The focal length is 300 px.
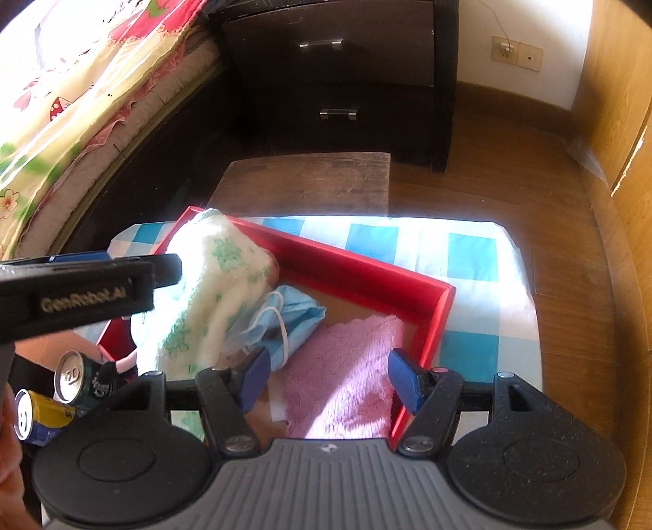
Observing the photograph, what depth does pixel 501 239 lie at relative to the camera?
289mm

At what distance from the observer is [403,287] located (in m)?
0.23

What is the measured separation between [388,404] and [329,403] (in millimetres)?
39

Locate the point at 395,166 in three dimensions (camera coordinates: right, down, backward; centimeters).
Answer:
(17.4, -30.4, -73.7)

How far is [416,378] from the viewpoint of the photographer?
0.320 ft

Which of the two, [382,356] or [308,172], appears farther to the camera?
[308,172]

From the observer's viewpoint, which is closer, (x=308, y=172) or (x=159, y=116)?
(x=308, y=172)

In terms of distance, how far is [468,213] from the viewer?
0.64 m

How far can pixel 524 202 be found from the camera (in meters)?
0.63

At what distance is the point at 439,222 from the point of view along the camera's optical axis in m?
0.31

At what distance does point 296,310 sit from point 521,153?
2.862ft

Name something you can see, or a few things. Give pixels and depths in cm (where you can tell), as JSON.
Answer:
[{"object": "blue face mask", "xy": [294, 318], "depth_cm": 23.8}, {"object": "red tray", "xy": [432, 310]}, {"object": "pink cloth", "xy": [346, 375], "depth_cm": 20.4}, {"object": "low wooden stool", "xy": [306, 184], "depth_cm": 40.5}, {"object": "blue-checked cloth", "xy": [473, 261], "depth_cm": 28.3}, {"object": "white-and-green towel", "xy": [212, 285], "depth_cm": 19.9}]

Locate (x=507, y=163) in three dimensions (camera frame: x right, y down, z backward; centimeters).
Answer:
(50.2, -33.7, -69.9)

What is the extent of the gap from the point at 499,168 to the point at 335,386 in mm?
772

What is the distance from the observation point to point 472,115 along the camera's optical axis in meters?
0.82

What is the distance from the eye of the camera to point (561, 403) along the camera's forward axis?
40.2cm

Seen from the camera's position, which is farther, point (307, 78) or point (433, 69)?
point (307, 78)

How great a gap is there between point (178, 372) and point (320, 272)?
0.471 feet
